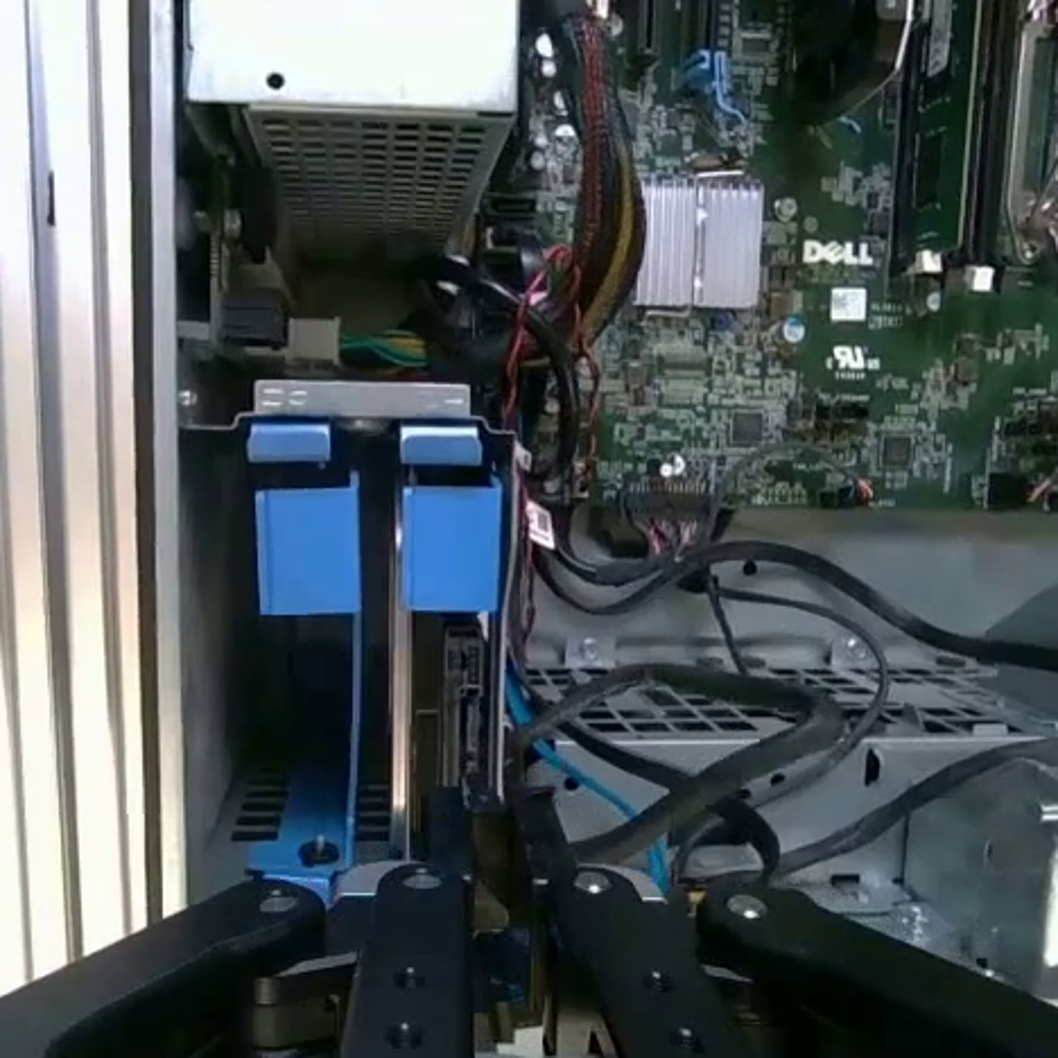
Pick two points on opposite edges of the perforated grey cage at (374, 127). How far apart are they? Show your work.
True span ≈ 5.2 cm
Edge pixels: (247, 127), (509, 127)
Span in the image = 509 - 247 = 262 px
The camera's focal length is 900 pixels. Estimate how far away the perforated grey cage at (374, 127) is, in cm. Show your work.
Distance = focal length · true span / span in the image = 900 · 5.2 / 262 = 17.9 cm
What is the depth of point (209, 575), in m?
0.207
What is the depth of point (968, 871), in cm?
23.3
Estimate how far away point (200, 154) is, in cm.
18.1
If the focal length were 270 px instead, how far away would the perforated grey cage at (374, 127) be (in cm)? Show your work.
Distance = focal length · true span / span in the image = 270 · 5.2 / 262 = 5.4 cm
